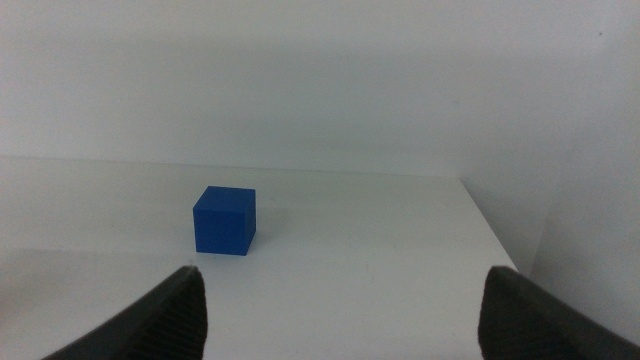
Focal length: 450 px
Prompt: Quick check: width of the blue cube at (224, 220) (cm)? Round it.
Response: I'd say 6 cm.

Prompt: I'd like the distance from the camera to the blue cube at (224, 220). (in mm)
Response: 436 mm or so.

